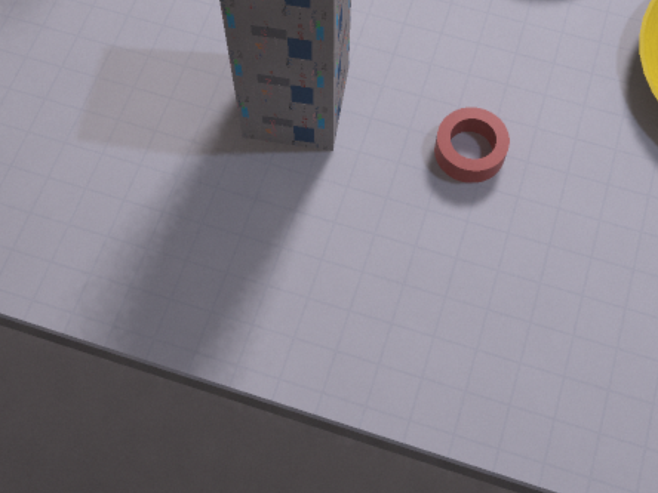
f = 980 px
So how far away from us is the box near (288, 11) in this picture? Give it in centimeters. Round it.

approximately 54 centimeters

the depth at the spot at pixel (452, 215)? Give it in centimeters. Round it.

approximately 67 centimeters

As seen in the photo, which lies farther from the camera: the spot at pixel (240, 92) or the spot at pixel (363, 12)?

the spot at pixel (363, 12)

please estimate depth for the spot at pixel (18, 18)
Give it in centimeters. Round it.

approximately 73 centimeters

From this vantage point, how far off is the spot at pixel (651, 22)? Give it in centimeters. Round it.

approximately 70 centimeters

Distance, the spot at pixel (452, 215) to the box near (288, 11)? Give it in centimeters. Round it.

approximately 20 centimeters

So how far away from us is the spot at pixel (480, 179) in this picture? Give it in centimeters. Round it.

approximately 68 centimeters

